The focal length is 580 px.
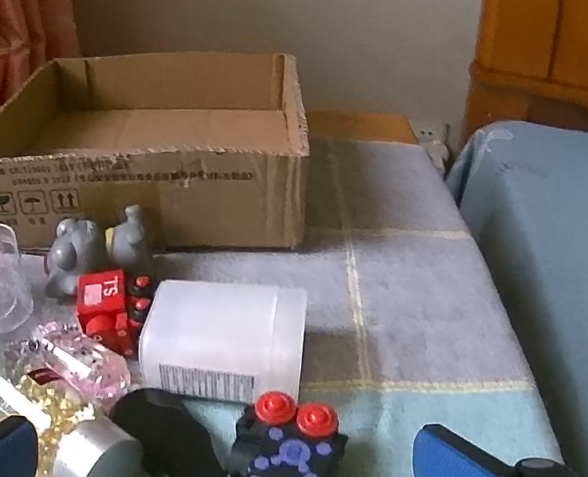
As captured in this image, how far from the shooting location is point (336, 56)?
41.47 inches

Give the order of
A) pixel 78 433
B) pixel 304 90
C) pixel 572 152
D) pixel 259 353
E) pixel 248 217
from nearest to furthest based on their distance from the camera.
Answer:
pixel 78 433 → pixel 259 353 → pixel 248 217 → pixel 572 152 → pixel 304 90

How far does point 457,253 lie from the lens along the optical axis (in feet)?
1.387

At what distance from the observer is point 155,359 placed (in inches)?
11.02

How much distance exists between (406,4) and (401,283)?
2.514 ft

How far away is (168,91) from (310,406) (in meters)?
0.409

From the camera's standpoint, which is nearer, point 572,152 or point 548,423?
point 548,423

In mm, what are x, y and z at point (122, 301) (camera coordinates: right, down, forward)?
(-96, 35, 318)

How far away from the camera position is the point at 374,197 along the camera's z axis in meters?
0.482

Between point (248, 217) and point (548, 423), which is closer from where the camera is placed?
point (548, 423)

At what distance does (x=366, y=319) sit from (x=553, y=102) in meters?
0.695

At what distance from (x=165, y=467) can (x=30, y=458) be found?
155 mm

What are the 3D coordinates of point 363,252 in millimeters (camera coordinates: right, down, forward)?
(50, 10, 417)

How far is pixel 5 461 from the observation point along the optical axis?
99mm

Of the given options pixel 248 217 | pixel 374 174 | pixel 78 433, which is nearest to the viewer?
pixel 78 433

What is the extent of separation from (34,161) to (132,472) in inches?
8.41

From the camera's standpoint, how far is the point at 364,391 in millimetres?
311

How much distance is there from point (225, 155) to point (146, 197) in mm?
61

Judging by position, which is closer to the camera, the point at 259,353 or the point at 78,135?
the point at 259,353

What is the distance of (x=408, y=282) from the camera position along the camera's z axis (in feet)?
1.285

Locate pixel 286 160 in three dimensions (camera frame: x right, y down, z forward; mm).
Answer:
(-4, -49, 368)

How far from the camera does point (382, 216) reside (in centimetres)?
45.8

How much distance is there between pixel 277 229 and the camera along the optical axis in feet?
1.305
